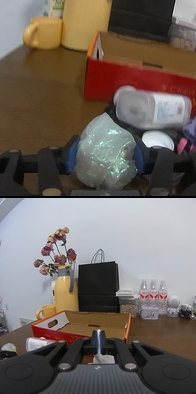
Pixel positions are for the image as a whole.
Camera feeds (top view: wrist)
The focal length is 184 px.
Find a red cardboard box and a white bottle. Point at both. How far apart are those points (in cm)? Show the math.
Red cardboard box: pixel (156, 82), depth ~ 26.9 cm
White bottle: pixel (154, 108), depth ~ 19.4 cm
Offset in the image plane ~ 4.1 cm
Depth offset = 26.9 - 19.4 = 7.5 cm
Total distance = sqrt(offset in the image plane**2 + depth offset**2) = sqrt(4.1**2 + 7.5**2) = 8.5 cm
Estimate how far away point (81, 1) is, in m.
0.44
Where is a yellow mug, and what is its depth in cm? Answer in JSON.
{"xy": [43, 33], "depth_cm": 45.8}
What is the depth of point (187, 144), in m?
0.21
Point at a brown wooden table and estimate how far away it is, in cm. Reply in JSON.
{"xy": [9, 107], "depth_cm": 24.3}
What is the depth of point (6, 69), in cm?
34.1
